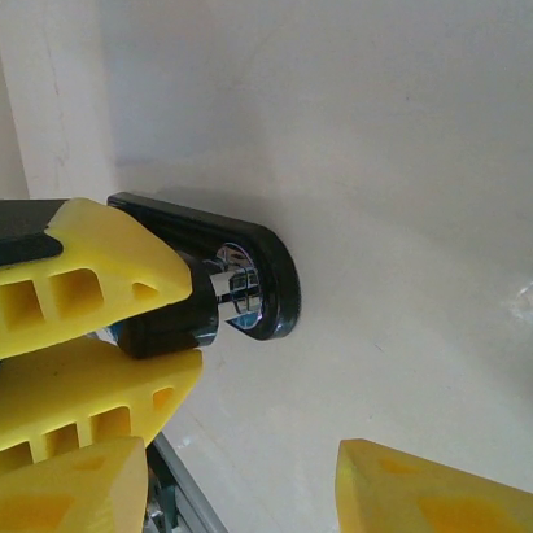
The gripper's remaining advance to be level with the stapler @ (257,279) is 7 centimetres.
